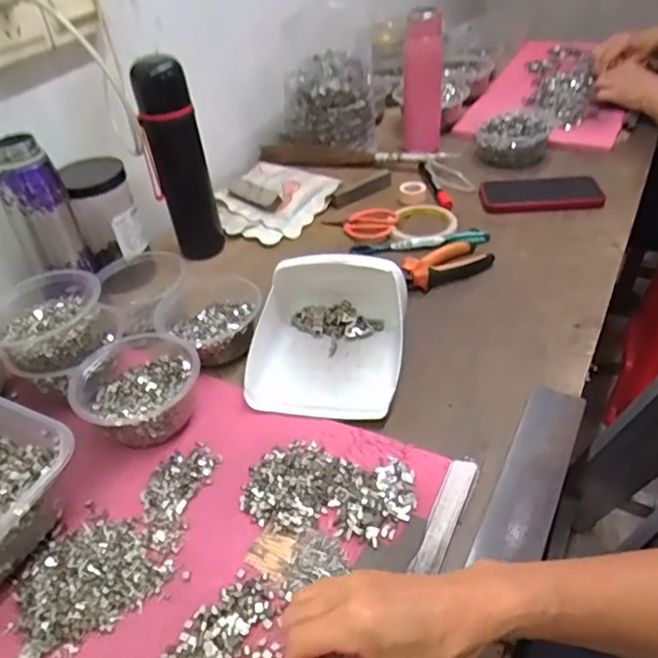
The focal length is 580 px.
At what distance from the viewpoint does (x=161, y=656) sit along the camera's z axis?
1.314ft

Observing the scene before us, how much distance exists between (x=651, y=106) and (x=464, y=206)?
1.478 ft

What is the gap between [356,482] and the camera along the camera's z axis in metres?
0.49

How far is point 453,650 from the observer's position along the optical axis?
1.070 ft

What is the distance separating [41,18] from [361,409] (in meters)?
0.53

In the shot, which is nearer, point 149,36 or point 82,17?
point 82,17

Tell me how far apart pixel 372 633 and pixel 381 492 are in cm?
16.4

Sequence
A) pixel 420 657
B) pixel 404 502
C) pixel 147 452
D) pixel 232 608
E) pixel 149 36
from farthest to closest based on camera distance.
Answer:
pixel 149 36 → pixel 147 452 → pixel 404 502 → pixel 232 608 → pixel 420 657

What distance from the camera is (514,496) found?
489 millimetres

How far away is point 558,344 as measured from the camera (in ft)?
2.08

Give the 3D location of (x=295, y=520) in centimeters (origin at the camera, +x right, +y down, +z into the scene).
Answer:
(-2.7, 15.5, 47.1)

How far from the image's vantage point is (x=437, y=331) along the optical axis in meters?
0.65

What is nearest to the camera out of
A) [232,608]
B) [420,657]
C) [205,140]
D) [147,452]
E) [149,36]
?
[420,657]

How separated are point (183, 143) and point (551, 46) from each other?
1035 mm

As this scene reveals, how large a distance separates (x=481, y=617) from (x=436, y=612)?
0.085ft

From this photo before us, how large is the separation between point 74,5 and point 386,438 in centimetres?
60.1

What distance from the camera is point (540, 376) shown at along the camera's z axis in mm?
599

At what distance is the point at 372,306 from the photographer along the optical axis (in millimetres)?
661

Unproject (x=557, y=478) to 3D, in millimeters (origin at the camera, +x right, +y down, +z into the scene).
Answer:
(193, 126, 491)

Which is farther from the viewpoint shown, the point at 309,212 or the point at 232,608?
the point at 309,212

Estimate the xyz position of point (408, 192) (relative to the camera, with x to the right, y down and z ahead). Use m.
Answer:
(0.119, -0.206, 0.886)

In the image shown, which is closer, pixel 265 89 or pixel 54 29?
pixel 54 29

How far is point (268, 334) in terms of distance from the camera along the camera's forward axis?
2.064 ft
